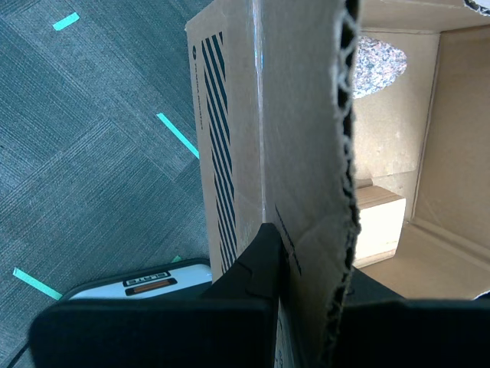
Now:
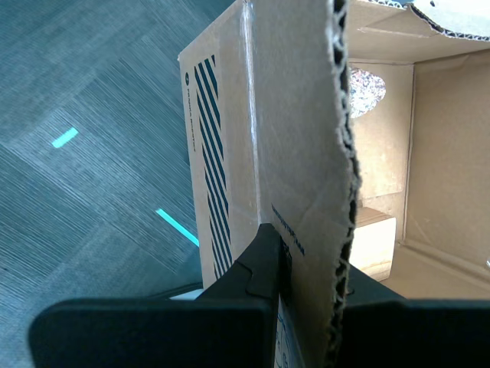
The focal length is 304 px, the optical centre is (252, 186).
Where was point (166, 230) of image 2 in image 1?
[166, 135]
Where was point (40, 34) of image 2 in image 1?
out of view
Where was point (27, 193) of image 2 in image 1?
[26, 73]
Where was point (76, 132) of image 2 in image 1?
[78, 18]
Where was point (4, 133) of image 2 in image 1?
[1, 3]
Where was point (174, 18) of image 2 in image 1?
out of view
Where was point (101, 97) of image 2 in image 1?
out of view
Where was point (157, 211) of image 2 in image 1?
[158, 115]
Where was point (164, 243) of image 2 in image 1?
[163, 148]
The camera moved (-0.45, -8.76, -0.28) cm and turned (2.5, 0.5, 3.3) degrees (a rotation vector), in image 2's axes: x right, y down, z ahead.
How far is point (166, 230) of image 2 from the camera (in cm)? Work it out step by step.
Match in image 1: (166, 135)
Lens distortion: small
Corrected for the turn = (166, 135) rotated by (-2.5, -0.5, -3.3) degrees = (161, 154)
Shift in y = 154 - 230 = -76 px
Pixels from centre = 154 - 186 = -32 px
Depth = (focal length * move down - pixels from centre * move ahead) / shift = (304 * (-8.76) - (-32) * (-0.28)) / (-76) = (-2663.04 - 8.96) / (-76) = -2672 / (-76) = 35.2 cm
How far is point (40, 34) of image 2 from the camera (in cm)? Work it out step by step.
Match in image 1: out of view, so can't triangulate
Depth by eye ~ 29.0 cm
